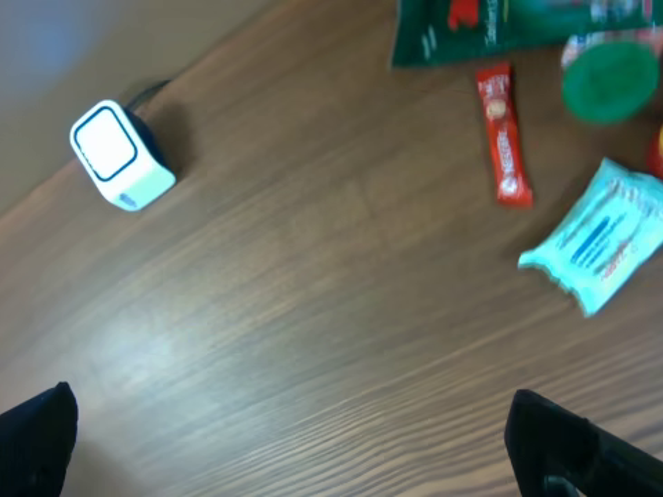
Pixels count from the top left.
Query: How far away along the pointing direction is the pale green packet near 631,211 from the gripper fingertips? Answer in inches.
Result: 12.0 inches
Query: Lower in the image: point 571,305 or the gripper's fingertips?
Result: the gripper's fingertips
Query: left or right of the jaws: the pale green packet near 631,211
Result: right
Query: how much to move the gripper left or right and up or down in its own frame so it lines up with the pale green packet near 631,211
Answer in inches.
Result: 11.9 inches right and 2.6 inches down
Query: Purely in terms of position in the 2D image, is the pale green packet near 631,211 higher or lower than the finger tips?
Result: higher
